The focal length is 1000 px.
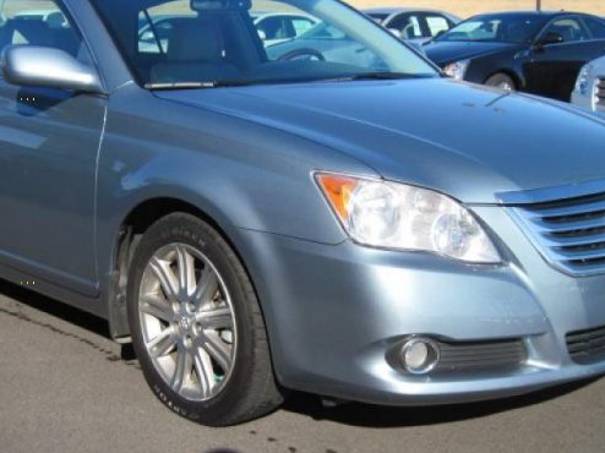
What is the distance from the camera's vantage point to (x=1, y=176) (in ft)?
14.6

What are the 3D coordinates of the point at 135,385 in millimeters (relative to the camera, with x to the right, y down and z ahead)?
(-700, 664, 4169)

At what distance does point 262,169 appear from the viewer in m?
3.40

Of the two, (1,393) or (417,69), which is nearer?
(1,393)

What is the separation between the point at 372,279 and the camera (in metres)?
3.14

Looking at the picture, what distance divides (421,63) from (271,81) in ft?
3.62

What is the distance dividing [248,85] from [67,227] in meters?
0.96

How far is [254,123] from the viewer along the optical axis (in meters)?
3.57

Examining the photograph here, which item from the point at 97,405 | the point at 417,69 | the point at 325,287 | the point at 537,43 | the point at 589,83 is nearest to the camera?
the point at 325,287

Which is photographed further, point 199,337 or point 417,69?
point 417,69

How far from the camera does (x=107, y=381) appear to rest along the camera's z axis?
4.21 metres

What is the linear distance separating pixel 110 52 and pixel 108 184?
586mm

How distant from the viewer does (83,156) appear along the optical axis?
4027 mm

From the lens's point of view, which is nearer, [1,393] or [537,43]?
[1,393]

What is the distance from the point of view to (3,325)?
4936mm

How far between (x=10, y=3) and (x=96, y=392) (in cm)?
197

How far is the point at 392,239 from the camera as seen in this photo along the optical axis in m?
3.19

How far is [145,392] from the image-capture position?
410cm

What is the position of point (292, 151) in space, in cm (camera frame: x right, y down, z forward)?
(-4, -25, 337)

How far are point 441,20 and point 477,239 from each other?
58.9ft

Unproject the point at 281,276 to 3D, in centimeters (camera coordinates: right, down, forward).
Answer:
(-7, 16, 330)

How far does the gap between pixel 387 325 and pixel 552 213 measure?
692 millimetres

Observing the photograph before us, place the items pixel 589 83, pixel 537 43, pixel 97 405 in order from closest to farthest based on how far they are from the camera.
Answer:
1. pixel 97 405
2. pixel 589 83
3. pixel 537 43
